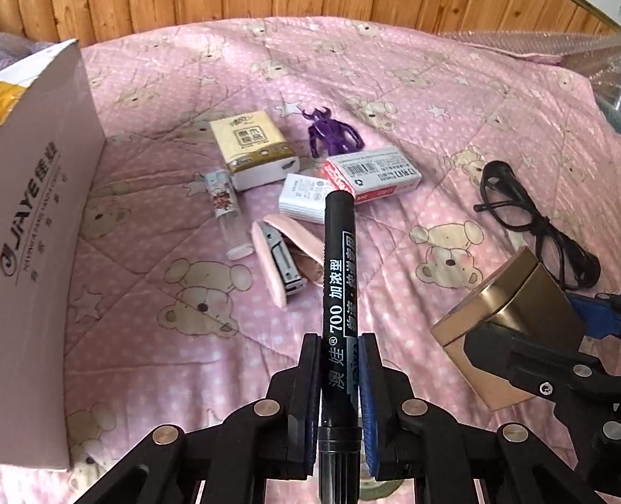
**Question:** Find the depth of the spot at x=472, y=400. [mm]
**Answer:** 173 mm

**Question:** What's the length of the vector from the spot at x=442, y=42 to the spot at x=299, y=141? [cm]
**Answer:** 40.1 cm

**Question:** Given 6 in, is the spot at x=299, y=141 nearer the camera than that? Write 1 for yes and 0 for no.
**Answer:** 0

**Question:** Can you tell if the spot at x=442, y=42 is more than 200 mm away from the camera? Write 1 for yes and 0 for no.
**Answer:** 1

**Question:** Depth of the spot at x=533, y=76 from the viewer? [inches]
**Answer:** 19.0 in

